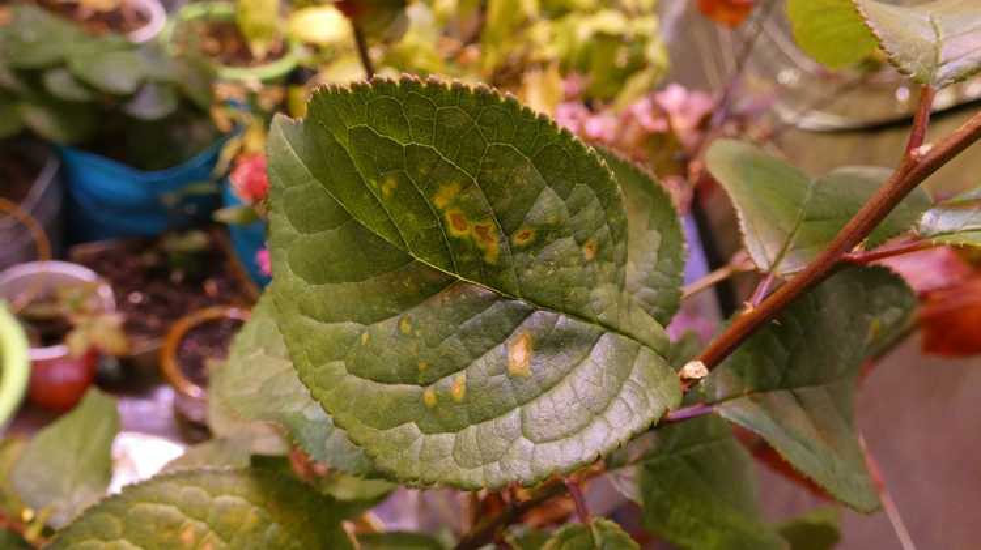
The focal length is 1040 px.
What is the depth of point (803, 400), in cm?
16.6
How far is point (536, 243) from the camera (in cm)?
14.3
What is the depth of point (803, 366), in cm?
16.5
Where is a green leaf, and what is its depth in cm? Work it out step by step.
Pixel: (461, 286)
Edges: (311, 102), (598, 455)
Size in the image = √((598 - 311)² + (455 - 102)²) = 455 px
True size ≈ 6.3 cm
Distance = focal length × true size / size in the image = 1040 × 6.3 / 455 = 14.4 cm
